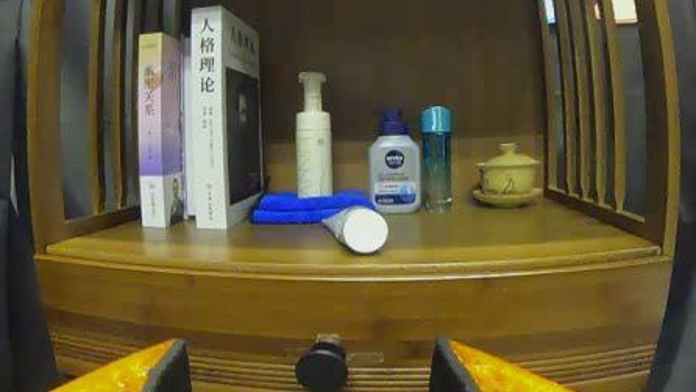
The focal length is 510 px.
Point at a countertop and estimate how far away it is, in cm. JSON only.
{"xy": [528, 236], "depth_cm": 43.5}
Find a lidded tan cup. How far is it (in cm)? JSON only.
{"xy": [509, 174], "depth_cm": 57.9}
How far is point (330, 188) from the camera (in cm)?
61.7
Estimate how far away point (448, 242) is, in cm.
43.3
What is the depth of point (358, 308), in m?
0.357
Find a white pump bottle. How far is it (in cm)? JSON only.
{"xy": [314, 135], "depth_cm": 61.6}
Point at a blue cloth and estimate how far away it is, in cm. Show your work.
Location: (306, 206)
Endpoints: (253, 210), (373, 204)
Span in pixels = √((373 - 253)² + (210 - 204)²) = 120 px
Physical span ≈ 13.3 cm
Depth = focal length × physical span / span in pixels = 510 × 13.3 / 120 = 56.5 cm
